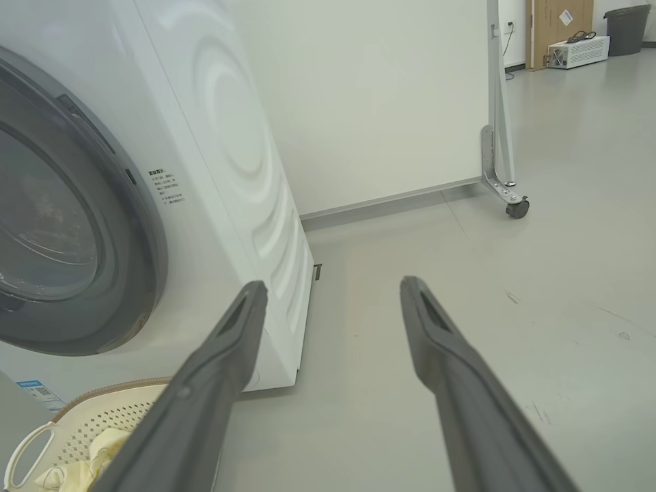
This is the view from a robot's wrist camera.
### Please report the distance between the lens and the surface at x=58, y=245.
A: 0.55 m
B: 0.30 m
A

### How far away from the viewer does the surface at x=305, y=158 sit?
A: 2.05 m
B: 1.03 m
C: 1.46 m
B

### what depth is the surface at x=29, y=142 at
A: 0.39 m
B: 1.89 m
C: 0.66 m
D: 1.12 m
A

